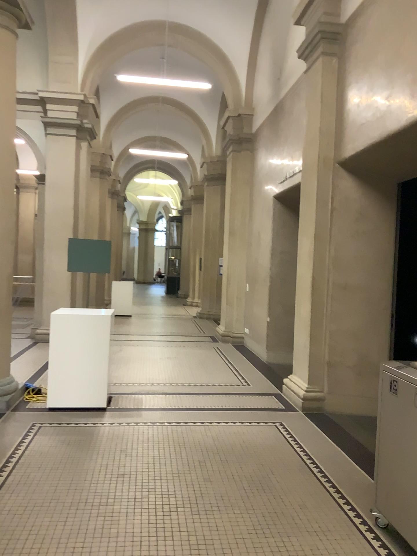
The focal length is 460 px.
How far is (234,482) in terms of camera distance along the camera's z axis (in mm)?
3316

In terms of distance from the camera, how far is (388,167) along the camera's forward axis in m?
4.54

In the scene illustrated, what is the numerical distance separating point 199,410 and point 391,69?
370cm

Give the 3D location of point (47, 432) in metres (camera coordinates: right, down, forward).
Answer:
(-1.42, 1.42, 4.10)

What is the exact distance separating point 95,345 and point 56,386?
590mm

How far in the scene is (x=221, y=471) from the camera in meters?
3.48

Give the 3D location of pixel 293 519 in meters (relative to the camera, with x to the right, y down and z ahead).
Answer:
(0.53, 1.54, 2.88)

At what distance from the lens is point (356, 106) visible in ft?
15.2

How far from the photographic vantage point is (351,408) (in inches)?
196

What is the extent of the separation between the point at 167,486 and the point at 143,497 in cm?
22

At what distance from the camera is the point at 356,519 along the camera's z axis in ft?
9.44

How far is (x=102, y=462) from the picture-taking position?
3531 millimetres

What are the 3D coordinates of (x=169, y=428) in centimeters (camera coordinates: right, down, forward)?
(-36, 146, 435)

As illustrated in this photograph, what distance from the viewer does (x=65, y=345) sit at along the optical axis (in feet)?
15.8

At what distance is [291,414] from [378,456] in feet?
6.82

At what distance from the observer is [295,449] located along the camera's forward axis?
12.9ft
